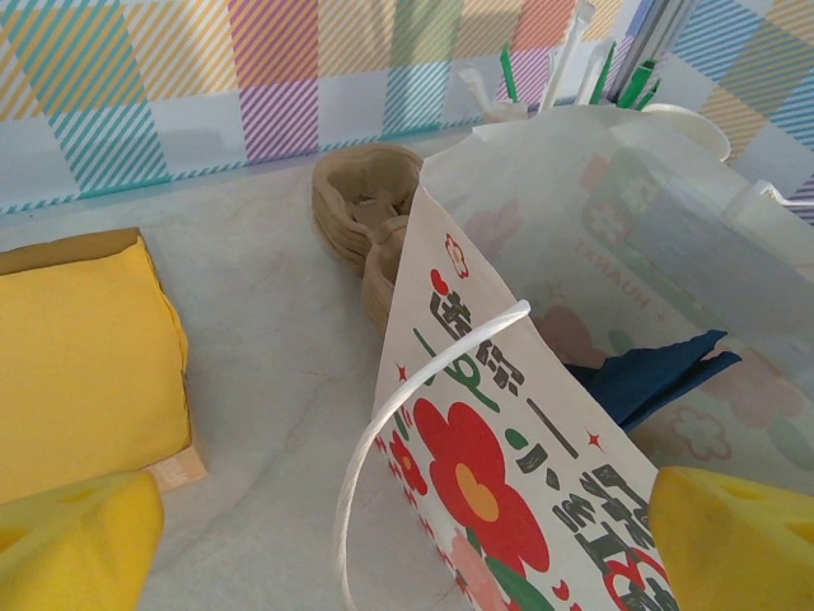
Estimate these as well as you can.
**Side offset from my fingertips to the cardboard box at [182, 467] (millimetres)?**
left by 145 mm

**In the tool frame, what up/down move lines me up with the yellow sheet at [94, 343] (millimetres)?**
down by 116 mm

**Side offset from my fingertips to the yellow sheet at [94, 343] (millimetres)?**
left by 231 mm

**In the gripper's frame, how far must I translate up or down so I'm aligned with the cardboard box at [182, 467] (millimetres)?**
down by 169 mm

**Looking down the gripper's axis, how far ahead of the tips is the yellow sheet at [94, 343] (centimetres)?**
25.7 cm

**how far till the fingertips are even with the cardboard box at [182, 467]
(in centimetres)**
18.3 cm

